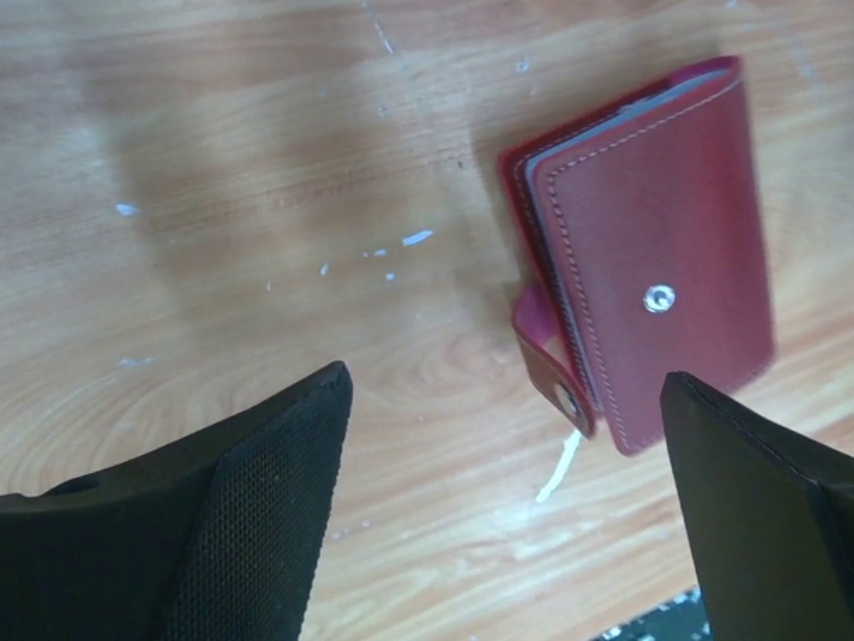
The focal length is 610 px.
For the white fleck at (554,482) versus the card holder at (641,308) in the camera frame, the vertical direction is down.
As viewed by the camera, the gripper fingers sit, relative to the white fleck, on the left.
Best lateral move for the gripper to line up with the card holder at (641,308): right.
